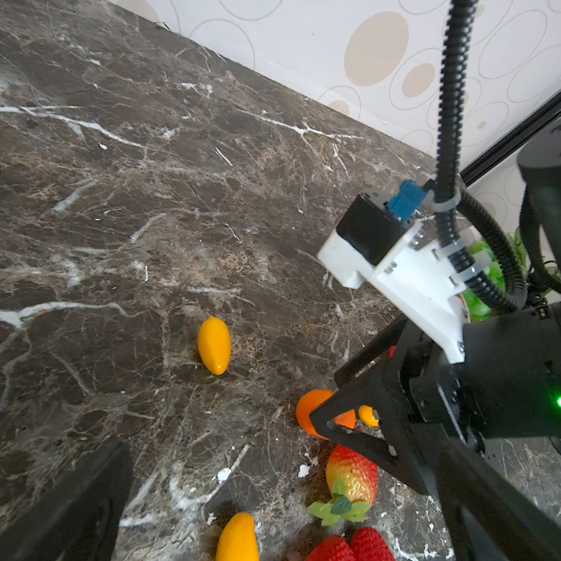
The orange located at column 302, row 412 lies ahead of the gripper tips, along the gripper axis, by 11cm.
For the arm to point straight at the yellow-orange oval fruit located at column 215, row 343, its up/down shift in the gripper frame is 5cm down.
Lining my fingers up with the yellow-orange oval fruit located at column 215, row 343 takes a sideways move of 4cm to the left.
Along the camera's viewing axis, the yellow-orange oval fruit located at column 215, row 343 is 22cm out.
